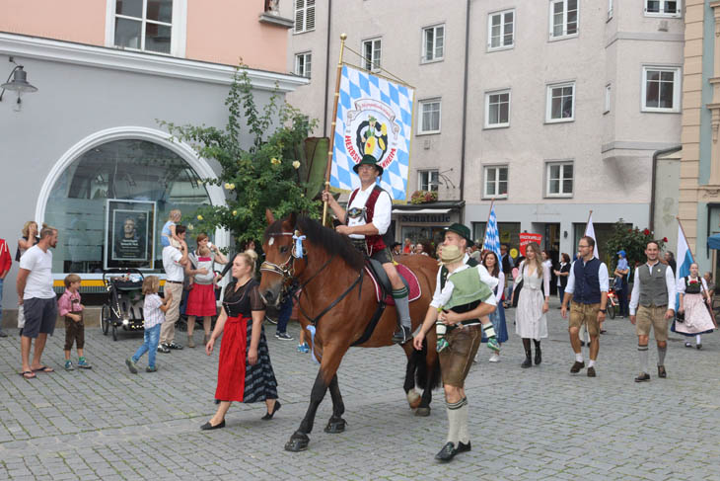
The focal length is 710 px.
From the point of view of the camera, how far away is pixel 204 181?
1434cm

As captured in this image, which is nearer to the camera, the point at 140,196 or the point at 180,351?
the point at 180,351

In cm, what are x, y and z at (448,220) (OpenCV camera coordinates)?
(383, -86, 3086)

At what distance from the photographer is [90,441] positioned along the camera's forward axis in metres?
6.29

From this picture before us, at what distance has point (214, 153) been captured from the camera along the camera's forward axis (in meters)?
13.8

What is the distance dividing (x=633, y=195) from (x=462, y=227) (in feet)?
68.5

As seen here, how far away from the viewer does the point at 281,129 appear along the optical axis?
1438cm

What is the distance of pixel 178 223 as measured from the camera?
1390 centimetres

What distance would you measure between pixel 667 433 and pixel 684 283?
294 inches

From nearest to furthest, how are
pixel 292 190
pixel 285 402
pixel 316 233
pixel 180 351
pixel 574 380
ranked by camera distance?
pixel 316 233, pixel 285 402, pixel 574 380, pixel 180 351, pixel 292 190

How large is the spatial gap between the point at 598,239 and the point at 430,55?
1119cm

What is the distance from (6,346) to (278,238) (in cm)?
721

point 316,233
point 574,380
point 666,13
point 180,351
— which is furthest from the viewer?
point 666,13

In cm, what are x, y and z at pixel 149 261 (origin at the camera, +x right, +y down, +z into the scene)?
(-432, 42, 1460)

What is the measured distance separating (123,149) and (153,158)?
2.08 feet

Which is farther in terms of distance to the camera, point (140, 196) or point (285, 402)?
point (140, 196)

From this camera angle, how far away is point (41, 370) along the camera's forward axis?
9.36 meters

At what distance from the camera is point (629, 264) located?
2116 cm

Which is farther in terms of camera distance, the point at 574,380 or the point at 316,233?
the point at 574,380

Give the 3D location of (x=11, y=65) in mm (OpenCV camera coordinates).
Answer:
(-6272, -3141, 12805)

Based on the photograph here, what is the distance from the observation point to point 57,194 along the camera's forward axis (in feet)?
44.5

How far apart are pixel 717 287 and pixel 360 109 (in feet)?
56.4

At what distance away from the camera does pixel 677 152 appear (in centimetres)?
2420
